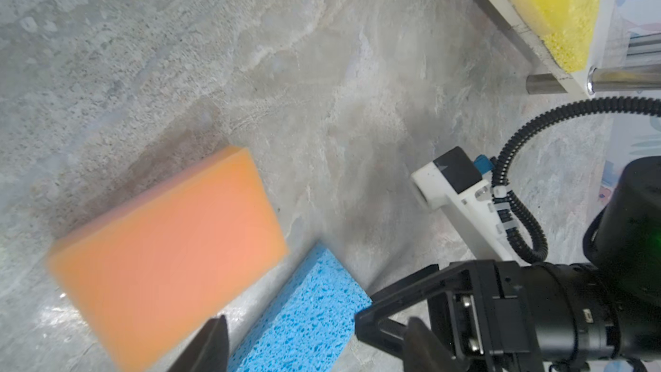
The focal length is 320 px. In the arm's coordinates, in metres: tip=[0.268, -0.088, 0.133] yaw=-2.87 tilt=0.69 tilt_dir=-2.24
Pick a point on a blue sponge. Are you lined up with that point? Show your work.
Blue sponge: at (292, 347)
Spot straight below the gripper: (214, 240)
Offset right in the image ≈ 0.059 m
Offset up in the image ≈ -0.090 m
Image right, in the arm's axes = (cos(yaw), sin(yaw)) = (cos(-2.87), sin(-2.87)) = (-0.963, -0.268)
Image up, in the arm's axes = (-sin(yaw), cos(yaw)) = (0.268, -0.963)
Move = offset right × image right + offset up × image up = 0.059 × (-0.963, -0.268) + (-0.090) × (0.268, -0.963) = (-0.081, 0.071) m
Goal = tip + move = (0.268, -0.088) + (-0.081, 0.071) = (0.187, -0.017) m
Distance to move = √((-0.081)² + 0.071²) = 0.108 m
Lined up (within 0.02 m)? 0.108 ≥ 0.02, so no
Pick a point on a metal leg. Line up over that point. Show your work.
Metal leg: at (604, 78)
Spot straight below the gripper: (214, 240)
Offset right in the image ≈ 0.423 m
Offset up in the image ≈ 0.107 m
Image right, in the arm's axes = (cos(yaw), sin(yaw)) = (cos(-2.87), sin(-2.87)) = (-0.963, -0.268)
Image up, in the arm's axes = (-sin(yaw), cos(yaw)) = (0.268, -0.963)
Move = offset right × image right + offset up × image up = 0.423 × (-0.963, -0.268) + 0.107 × (0.268, -0.963) = (-0.379, -0.216) m
Goal = tip + move = (0.268, -0.088) + (-0.379, -0.216) = (-0.111, -0.304) m
Distance to move = √((-0.379)² + (-0.216)²) = 0.436 m
Lined up before moving (within 0.02 m)? 0.436 ≥ 0.02, so no
